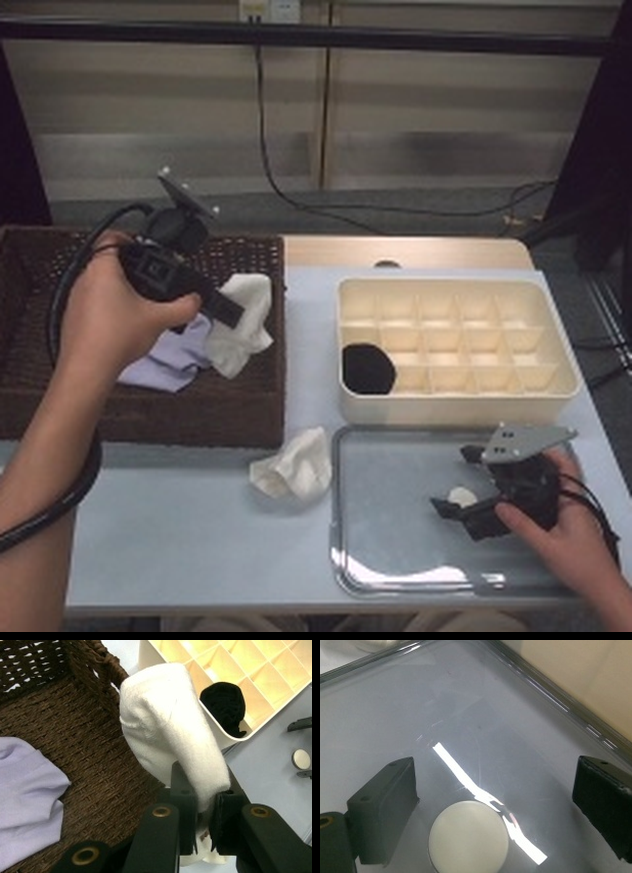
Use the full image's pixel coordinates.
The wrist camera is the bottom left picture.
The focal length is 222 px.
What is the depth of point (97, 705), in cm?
29.7
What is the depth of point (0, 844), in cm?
22.1
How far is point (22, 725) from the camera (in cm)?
26.4
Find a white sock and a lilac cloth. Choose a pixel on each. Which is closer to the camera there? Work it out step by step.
White sock: at (170, 721), depth: about 8.4 cm
Lilac cloth: at (0, 797), depth: about 22.6 cm
Depths: 8.4 < 22.6
Closer to the camera: white sock
